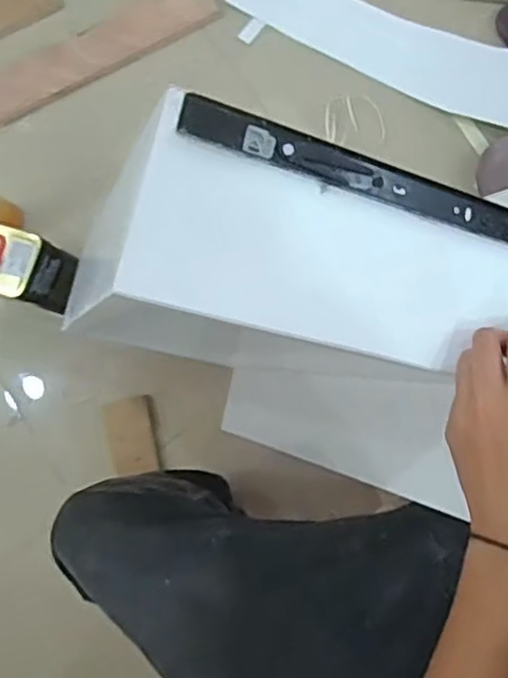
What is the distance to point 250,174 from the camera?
0.398 metres

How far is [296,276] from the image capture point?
1.372ft

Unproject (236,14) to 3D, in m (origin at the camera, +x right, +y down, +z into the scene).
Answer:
(-0.026, -0.576, 1.190)

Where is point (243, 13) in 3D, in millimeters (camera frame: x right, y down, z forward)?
(-14, -578, 1185)

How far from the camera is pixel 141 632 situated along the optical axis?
593 mm

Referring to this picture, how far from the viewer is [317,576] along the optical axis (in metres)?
0.546

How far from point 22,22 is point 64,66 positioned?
119 mm

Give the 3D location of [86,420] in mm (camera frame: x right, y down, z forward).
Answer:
(-264, 129, 1226)

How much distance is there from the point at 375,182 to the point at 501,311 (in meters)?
0.123

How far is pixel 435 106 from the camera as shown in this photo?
1100 mm

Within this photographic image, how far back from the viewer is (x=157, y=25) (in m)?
1.227

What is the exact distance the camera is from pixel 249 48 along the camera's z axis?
117.9cm

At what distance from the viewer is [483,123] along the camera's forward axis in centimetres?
106.6

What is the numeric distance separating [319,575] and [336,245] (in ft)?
0.891

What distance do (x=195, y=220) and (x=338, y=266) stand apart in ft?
0.299

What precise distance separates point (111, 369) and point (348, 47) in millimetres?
688

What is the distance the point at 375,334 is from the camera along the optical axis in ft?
1.409

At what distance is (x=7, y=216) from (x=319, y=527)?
2.641 ft
